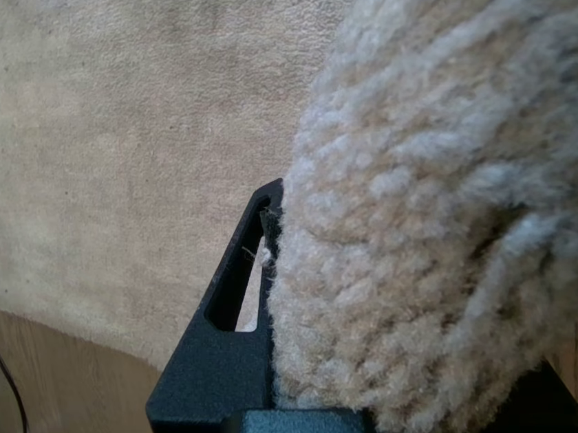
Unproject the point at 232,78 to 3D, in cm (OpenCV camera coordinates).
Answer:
(-5.1, -12.6, 41.1)

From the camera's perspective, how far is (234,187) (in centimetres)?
44.0

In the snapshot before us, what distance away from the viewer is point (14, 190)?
0.655 metres

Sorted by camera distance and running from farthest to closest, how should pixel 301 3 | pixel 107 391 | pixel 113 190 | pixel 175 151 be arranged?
pixel 107 391
pixel 113 190
pixel 175 151
pixel 301 3

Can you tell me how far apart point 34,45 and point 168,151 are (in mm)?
247

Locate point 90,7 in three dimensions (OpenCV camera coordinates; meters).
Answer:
(-0.214, -0.226, 0.489)

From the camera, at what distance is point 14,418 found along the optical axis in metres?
0.847

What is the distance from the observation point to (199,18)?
416mm

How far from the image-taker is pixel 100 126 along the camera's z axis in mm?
522

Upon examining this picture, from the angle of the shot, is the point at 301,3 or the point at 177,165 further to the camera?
the point at 177,165

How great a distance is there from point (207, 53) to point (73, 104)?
0.219 metres

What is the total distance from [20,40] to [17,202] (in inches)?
8.88

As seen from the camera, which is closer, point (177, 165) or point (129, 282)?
point (177, 165)

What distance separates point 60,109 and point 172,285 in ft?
0.848

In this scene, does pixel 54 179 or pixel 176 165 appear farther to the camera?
pixel 54 179

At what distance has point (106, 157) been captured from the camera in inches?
20.82

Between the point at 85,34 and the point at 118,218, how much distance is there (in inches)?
8.22

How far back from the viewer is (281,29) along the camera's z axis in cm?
37.4

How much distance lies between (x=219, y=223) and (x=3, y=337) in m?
0.578

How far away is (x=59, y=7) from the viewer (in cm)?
51.7

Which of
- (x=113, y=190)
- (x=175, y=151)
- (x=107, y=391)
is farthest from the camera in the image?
(x=107, y=391)

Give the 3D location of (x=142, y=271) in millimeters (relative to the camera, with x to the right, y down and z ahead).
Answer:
(-174, 65, 542)

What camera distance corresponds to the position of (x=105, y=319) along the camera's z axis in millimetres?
608
